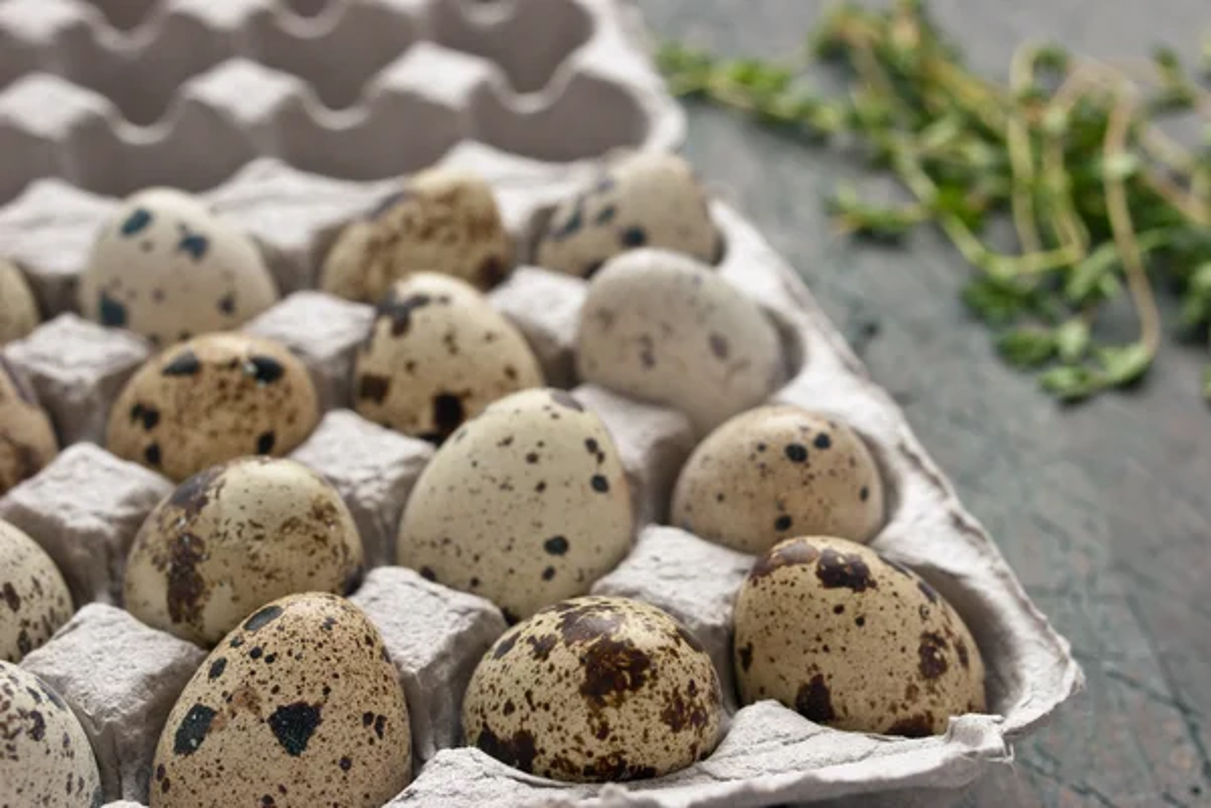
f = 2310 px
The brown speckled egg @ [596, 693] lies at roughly 24.5 centimetres from the camera.
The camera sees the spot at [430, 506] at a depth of 27.5 centimetres.
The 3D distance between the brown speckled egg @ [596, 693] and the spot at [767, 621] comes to 2.5 centimetres.
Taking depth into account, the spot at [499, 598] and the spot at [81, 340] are 7.8 centimetres apart.
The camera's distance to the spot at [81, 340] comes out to 31.2 centimetres.
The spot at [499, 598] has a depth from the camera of 27.2 centimetres.
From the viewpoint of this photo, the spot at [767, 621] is 26.0 centimetres away.
